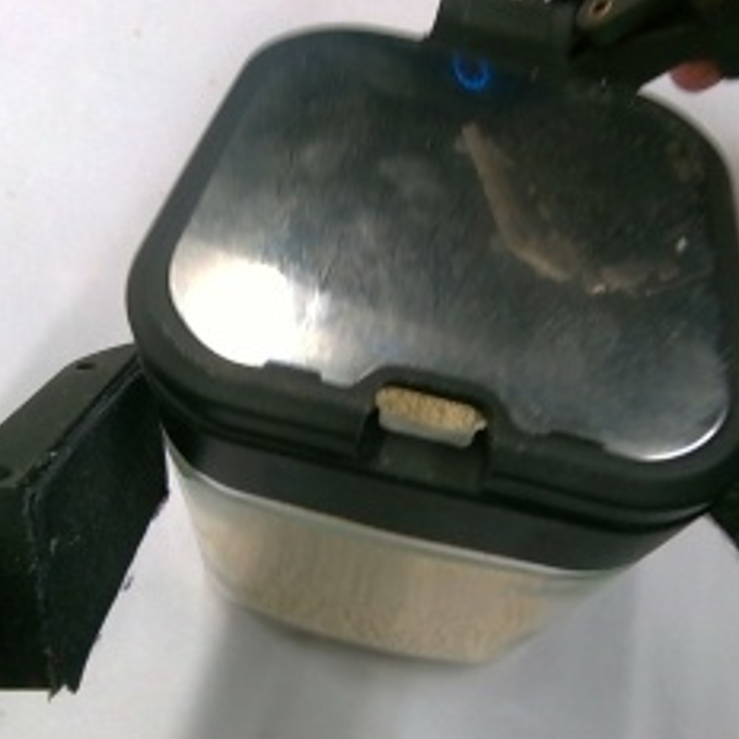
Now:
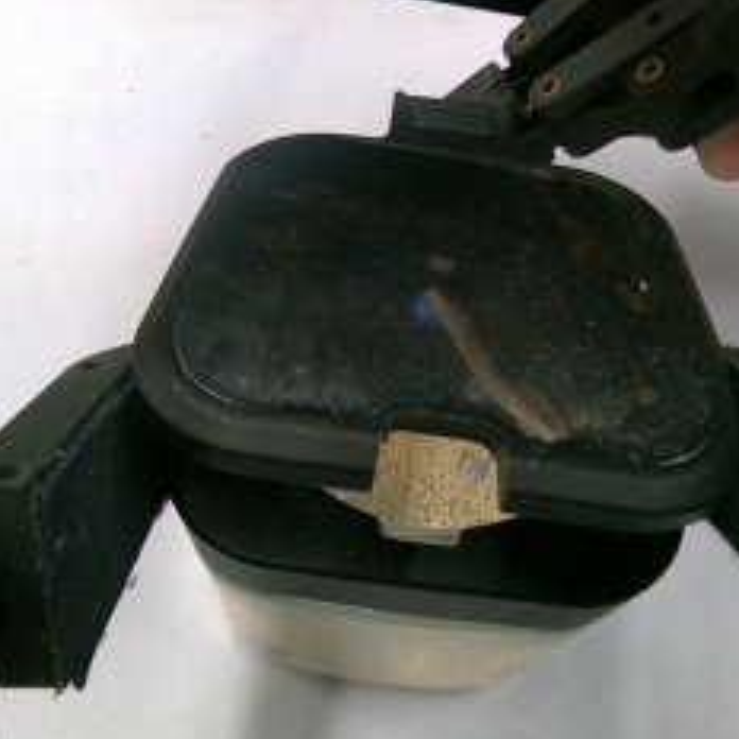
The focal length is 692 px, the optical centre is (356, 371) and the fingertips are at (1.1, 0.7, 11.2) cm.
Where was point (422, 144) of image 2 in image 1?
[466, 49]
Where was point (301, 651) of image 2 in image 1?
[277, 591]
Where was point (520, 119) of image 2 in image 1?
[576, 31]
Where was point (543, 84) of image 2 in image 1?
[593, 4]
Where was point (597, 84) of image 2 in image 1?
[653, 3]
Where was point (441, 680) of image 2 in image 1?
[435, 646]
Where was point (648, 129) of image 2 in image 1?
[709, 49]
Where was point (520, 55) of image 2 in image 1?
out of view
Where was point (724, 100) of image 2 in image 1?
out of view
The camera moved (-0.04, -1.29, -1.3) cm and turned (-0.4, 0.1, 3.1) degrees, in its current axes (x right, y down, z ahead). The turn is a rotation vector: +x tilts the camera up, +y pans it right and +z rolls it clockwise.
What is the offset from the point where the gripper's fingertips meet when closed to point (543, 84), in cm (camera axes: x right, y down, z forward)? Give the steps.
In image 1: (593, 4)
Lens distortion: small
Without the rotation = (593, 4) rotated by (0.4, -0.1, -3.1) degrees = (572, -14)
Disparity in y = -14 − 84 = -98 px
Pixels from centre = -14 − 371 = -385 px
Depth = (focal length × move down − pixels from centre × move ahead) ÷ disparity = (692 × (-1.29) − (-385) × (-1.3)) ÷ (-98) = (-892.68 − 500.5) ÷ (-98) = -1393.18 ÷ (-98) = 14.2 cm
Right of the camera = (x − centre x) × depth ÷ focal length = (543 − 356) × 14.2 ÷ 692 = 3.8 cm
Down from the camera = (y − centre y) × depth ÷ focal length = (84 − 371) × 14.2 ÷ 692 = -5.9 cm
Offset = (right, down, depth) − fingertips = (3.8, -5.9, 14.2) − (1.1, 0.7, 11.2) = (2.7, -6.6, 3.0) cm
Is that point where the fingertips would close? no
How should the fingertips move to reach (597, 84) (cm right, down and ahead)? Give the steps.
In image 1: (653, 3)
Lens distortion: small
Without the rotation = (653, 3) rotated by (0.4, -0.1, -3.1) degrees = (632, -19)
Disparity in y = -19 − 84 = -103 px
Pixels from centre = -19 − 371 = -390 px
Depth = (focal length × move down − pixels from centre × move ahead) ÷ disparity = (692 × (-1.29) − (-390) × (-1.3)) ÷ (-103) = (-892.68 − 507) ÷ (-103) = -1399.68 ÷ (-103) = 13.6 cm
Right of the camera = (x − centre x) × depth ÷ focal length = (597 − 356) × 13.6 ÷ 692 = 4.7 cm
Down from the camera = (y − centre y) × depth ÷ focal length = (84 − 371) × 13.6 ÷ 692 = -5.6 cm
Offset = (right, down, depth) − fingertips = (4.7, -5.6, 13.6) − (1.1, 0.7, 11.2) = (3.6, -6.3, 2.4) cm
Is that point where the fingertips would close? no
